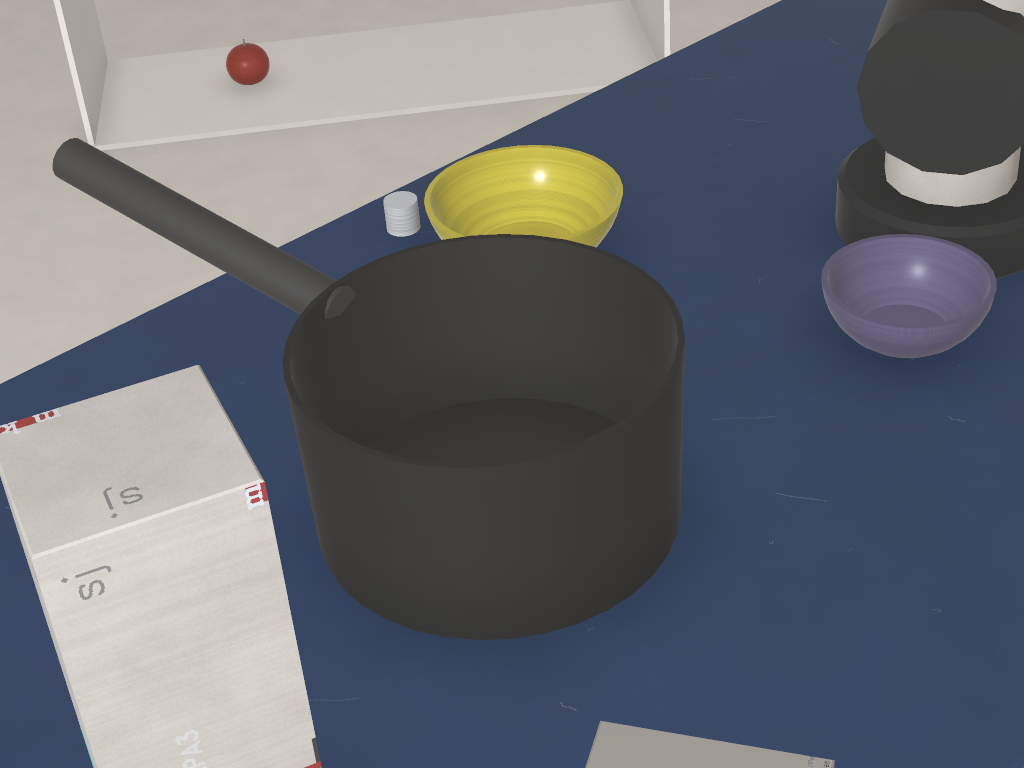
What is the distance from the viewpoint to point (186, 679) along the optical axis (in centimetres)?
52.0

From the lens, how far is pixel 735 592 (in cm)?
72.2

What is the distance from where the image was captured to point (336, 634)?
2.356 ft

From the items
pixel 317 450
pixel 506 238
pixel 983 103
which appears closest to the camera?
pixel 317 450

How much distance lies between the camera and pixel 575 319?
79.8 cm

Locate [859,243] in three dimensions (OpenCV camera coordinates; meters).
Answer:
(0.178, -0.072, 0.872)

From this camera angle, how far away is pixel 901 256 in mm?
879

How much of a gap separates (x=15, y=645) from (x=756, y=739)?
0.315m

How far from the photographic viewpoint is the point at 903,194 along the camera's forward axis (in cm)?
90.6

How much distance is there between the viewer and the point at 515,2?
2.718m

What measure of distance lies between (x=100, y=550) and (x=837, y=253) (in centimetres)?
49.1

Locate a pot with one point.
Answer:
(463,394)

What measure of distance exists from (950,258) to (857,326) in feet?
0.262

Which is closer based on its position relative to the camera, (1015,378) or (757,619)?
(757,619)

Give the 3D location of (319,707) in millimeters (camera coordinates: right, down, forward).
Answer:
(-78, 130, 685)

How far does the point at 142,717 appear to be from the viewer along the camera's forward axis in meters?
0.520

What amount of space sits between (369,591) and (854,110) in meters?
0.506

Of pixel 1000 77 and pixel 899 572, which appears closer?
pixel 899 572
